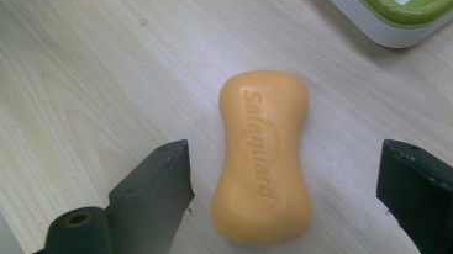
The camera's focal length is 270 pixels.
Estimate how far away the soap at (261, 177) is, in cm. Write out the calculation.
True size ≈ 8.9 cm
Endpoints: (261, 70), (261, 242)
Apparent size = 242 - 70 = 172 px
Depth = focal length · true size / apparent size = 270 · 8.9 / 172 = 14.0 cm
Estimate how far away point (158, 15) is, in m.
0.20
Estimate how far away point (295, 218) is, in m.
0.13
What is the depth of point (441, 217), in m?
0.07
